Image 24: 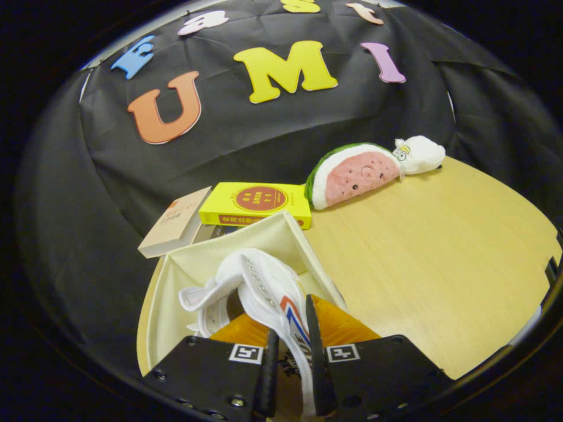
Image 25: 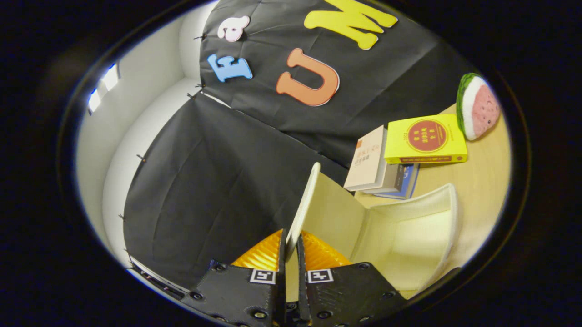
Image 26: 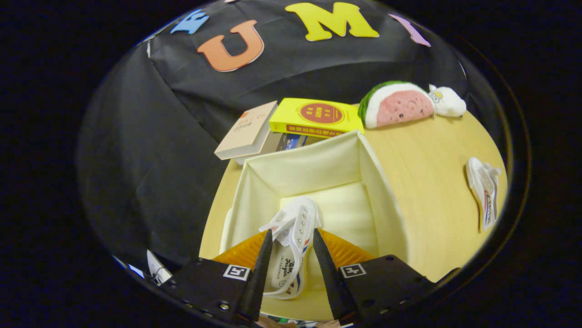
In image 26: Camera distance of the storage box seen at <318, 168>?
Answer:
Depth: 25.5 cm.
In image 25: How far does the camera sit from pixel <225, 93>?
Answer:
The camera is 90.1 cm from pixel <225, 93>.
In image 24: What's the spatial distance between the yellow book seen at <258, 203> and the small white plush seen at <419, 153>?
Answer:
51.5 cm or so.
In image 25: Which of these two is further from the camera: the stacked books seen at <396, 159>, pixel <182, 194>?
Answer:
Pixel <182, 194> sits farther back.
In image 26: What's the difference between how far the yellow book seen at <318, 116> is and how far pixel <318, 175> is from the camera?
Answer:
Around 12.7 cm, I think.
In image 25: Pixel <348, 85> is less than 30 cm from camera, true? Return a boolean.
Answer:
False
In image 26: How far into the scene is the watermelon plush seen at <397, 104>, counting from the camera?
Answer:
31.9 cm, roughly.
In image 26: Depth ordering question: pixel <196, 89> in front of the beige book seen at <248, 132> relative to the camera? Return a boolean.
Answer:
False
